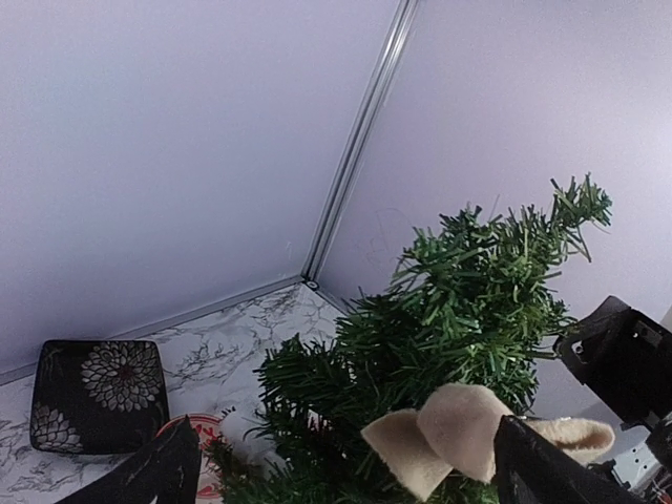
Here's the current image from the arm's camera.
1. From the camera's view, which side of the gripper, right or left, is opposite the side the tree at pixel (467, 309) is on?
left
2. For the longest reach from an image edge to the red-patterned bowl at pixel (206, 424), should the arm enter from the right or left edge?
right
